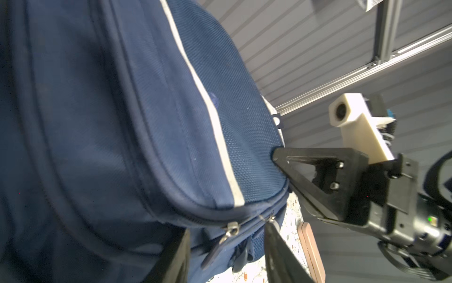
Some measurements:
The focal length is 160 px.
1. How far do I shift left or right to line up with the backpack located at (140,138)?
3.9 cm to the left
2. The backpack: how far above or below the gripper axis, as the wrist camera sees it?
5.6 cm up
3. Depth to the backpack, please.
7.2 cm
